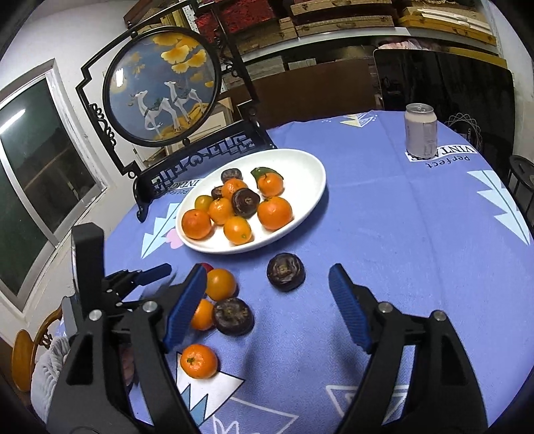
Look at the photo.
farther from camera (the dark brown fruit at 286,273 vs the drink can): The drink can.
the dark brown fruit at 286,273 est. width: 3.9 cm.
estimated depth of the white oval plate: 34.2 cm.
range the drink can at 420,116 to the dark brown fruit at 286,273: 32.0 cm.
